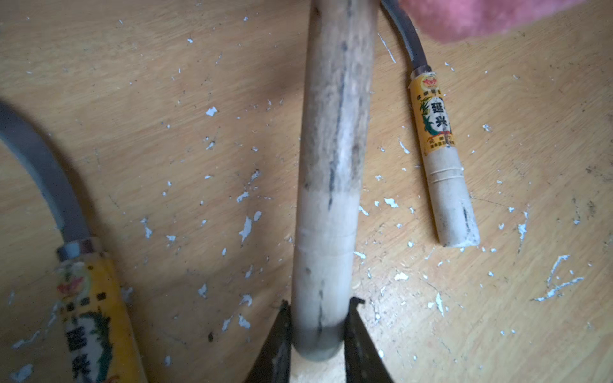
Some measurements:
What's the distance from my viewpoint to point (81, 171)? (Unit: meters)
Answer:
0.128 m.
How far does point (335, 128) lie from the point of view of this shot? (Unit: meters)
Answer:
0.069 m.
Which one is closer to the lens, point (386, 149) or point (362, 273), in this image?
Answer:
Point (362, 273).
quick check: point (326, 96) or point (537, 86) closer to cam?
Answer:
Point (326, 96).
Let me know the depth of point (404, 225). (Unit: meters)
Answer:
0.160 m.
